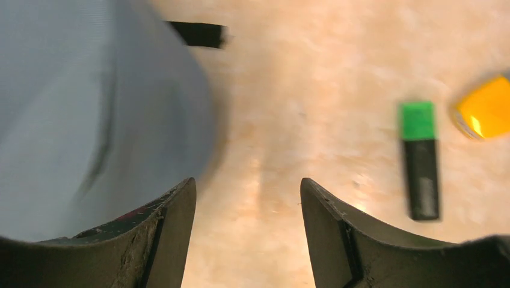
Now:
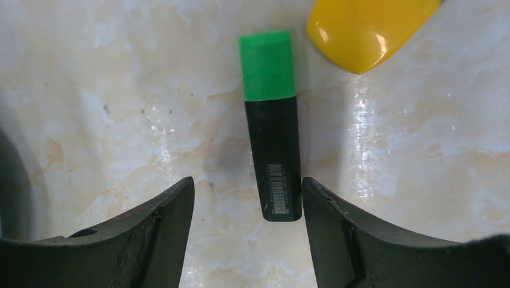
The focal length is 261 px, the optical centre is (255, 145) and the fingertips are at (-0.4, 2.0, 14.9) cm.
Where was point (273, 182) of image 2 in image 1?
[425, 191]
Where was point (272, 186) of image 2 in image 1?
[423, 194]
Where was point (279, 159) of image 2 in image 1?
[431, 177]
